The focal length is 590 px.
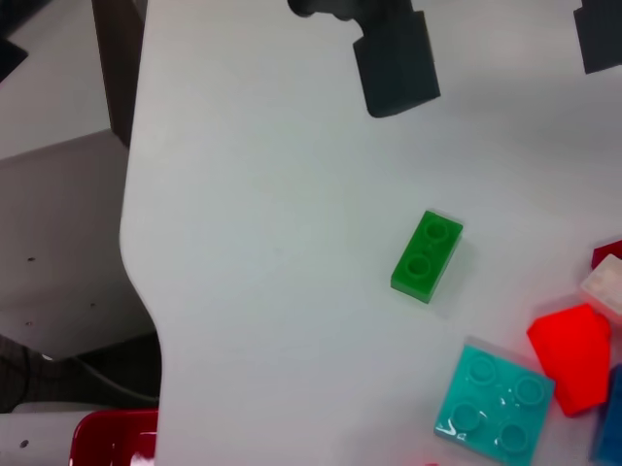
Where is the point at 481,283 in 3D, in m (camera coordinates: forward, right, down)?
(0.220, 0.062, 0.018)

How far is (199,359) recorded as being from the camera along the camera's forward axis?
8.74 inches

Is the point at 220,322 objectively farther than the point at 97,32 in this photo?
No

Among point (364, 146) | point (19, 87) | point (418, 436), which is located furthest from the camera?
point (19, 87)

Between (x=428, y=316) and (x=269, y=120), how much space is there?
0.113 metres

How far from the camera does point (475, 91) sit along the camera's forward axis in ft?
0.843

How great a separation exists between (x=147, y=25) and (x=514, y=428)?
0.816 ft

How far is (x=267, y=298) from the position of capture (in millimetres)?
229

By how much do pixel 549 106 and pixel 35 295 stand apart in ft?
2.346

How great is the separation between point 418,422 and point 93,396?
3.076 feet

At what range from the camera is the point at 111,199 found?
2.036 feet

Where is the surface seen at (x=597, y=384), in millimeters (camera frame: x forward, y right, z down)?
(190, 89, 47)

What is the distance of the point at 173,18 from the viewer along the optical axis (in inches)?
11.73

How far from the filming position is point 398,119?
0.256 metres

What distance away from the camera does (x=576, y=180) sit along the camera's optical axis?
23.3 centimetres

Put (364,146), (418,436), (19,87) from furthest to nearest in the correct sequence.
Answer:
(19,87)
(364,146)
(418,436)

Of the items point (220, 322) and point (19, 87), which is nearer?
point (220, 322)

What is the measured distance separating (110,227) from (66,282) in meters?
0.149

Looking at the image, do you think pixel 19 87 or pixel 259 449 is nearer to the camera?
pixel 259 449

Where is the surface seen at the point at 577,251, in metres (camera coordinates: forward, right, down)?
(0.221, 0.097, 0.006)

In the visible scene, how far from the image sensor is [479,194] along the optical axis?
0.774ft

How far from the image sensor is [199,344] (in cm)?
22.5

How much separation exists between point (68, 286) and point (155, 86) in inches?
22.54
